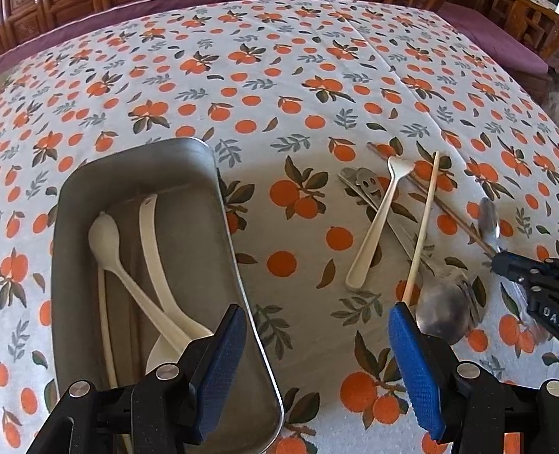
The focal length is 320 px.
Looking at point x=427, y=76 and the metal tray at pixel x=217, y=210, what sits nearer the lens is the metal tray at pixel x=217, y=210.
The scene depth at point x=475, y=75 is 41.1 cm.
In this image, the depth of point x=549, y=214 is roughly 26.1 cm.
The difference in camera distance, point x=362, y=338 minus point x=531, y=400, is 14.4 cm.
The distance from the metal tray at pixel x=217, y=210 to point x=475, y=75 is 47.2 cm.
The depth of point x=109, y=140 is 29.5 cm.
Point x=127, y=127 appears at a camera distance of 30.5 cm.
The distance separating point x=109, y=140 and point x=549, y=214 is roughly 49.5 cm.
